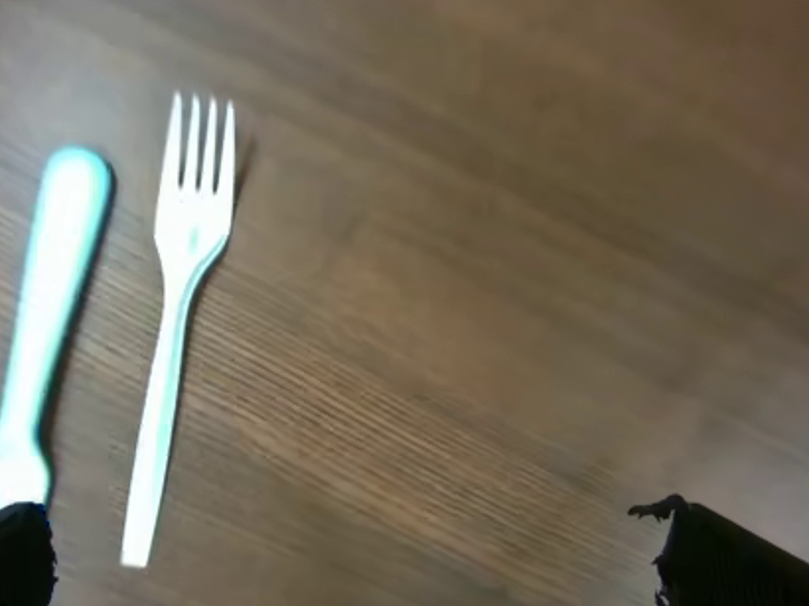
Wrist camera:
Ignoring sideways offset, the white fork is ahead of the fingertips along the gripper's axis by 16.1 cm.
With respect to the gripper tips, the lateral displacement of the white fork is 6.1 cm left.
